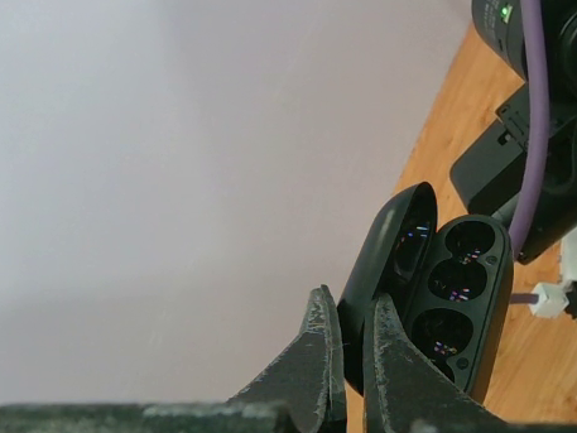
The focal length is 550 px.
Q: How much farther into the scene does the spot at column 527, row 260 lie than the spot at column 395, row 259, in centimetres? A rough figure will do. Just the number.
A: 14
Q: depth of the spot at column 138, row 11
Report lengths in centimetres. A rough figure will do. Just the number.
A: 71
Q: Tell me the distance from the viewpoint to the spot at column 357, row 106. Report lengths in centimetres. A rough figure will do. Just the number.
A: 83
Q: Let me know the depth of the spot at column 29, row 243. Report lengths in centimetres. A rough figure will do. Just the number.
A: 67
